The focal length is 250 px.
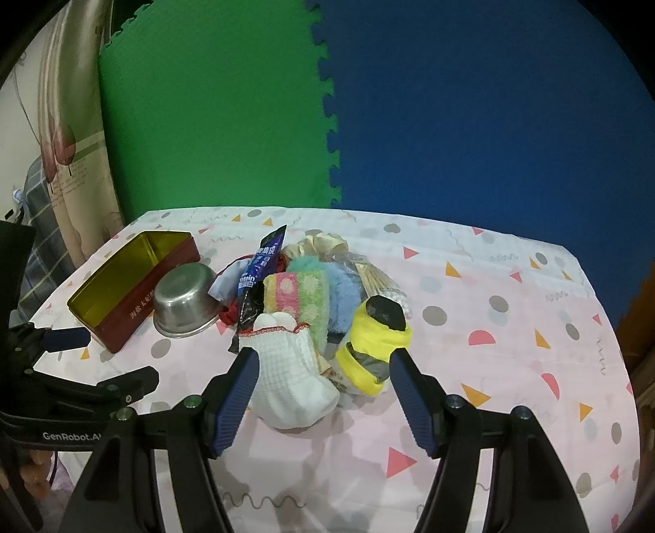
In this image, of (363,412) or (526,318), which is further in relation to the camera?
(526,318)

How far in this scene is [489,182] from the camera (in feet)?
1.220

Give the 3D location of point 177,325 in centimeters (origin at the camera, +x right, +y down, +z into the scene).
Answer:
(-18.6, 5.5, 28.0)

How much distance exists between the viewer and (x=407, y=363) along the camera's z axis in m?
0.103

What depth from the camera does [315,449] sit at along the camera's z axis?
0.179 m

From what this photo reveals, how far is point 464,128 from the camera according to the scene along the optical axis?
0.330m

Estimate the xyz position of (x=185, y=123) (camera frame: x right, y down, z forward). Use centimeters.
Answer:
(-34.6, -40.0, 46.7)

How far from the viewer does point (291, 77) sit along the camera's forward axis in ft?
1.168

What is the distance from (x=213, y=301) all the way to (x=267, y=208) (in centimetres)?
30.7

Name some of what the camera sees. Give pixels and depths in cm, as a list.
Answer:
- white sock [288, 376]: 17.1 cm
- yellow sock [375, 344]: 18.1 cm

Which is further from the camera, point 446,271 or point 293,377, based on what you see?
point 446,271

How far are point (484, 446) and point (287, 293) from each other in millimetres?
201

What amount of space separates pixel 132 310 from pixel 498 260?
0.579 metres

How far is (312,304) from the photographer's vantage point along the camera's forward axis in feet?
0.755

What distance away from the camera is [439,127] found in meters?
0.347

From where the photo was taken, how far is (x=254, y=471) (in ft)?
0.533

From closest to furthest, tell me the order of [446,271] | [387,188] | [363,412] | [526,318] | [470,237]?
[363,412] < [526,318] < [446,271] < [470,237] < [387,188]

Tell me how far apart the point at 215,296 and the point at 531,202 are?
573mm
